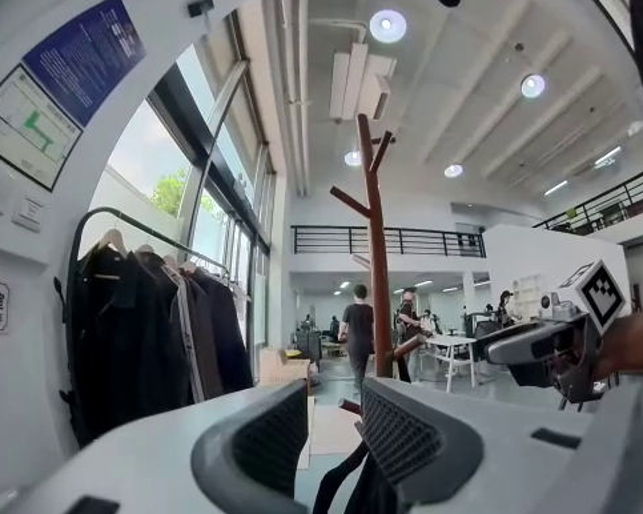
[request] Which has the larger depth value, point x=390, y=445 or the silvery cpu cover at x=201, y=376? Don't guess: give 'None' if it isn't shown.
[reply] None
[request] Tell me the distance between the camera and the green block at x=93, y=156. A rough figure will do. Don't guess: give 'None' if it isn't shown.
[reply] None
[request] Which is at a greater distance from the camera, point x=425, y=373 or point x=360, y=196?
[reply] point x=360, y=196
[request] Judging from the image, how far is point x=471, y=173 from point x=187, y=358? A rough figure will do.
[reply] roughly 8.5 m
